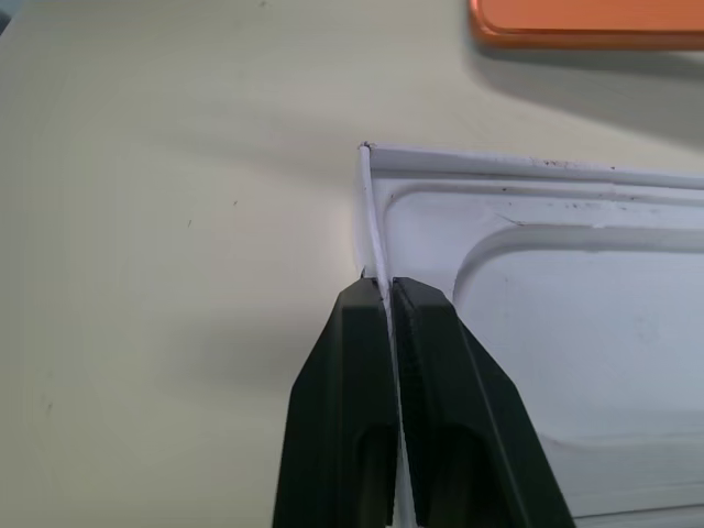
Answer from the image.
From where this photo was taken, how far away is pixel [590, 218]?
0.121 m
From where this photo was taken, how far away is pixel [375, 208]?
0.112 m
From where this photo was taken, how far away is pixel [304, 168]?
0.132 m
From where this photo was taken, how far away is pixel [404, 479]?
0.070 m
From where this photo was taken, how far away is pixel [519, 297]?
0.116 m
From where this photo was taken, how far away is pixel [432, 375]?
0.065 m
